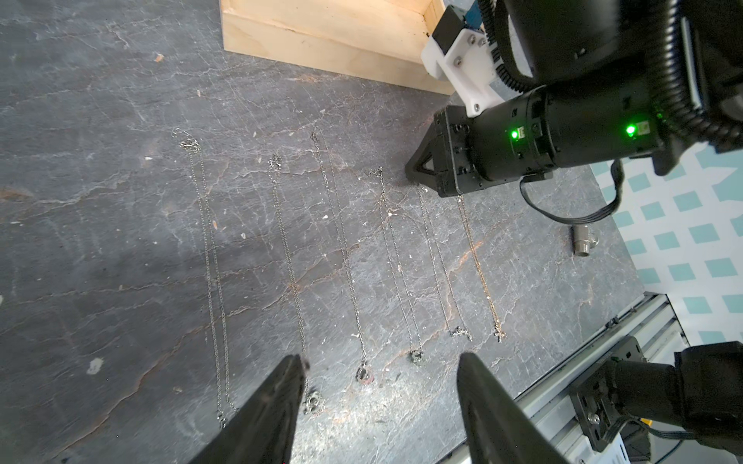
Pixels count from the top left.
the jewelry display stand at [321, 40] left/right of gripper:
left
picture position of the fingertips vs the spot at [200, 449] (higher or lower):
higher
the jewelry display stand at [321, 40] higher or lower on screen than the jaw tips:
higher
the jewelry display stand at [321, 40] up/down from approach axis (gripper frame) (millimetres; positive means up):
126
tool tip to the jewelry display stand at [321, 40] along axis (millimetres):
251
